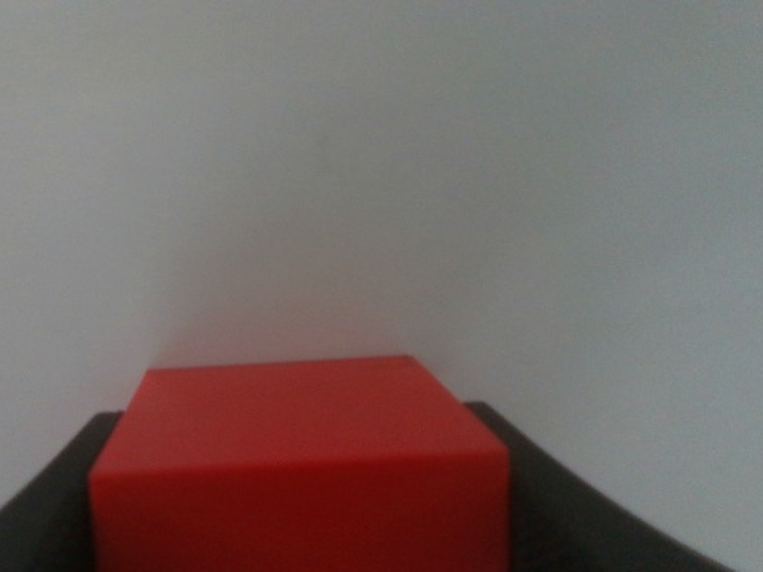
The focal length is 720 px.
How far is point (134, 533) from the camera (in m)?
0.089
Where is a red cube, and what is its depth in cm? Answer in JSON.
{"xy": [309, 466], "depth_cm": 9.1}
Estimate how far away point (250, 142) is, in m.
0.143
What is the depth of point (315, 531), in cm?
9.1
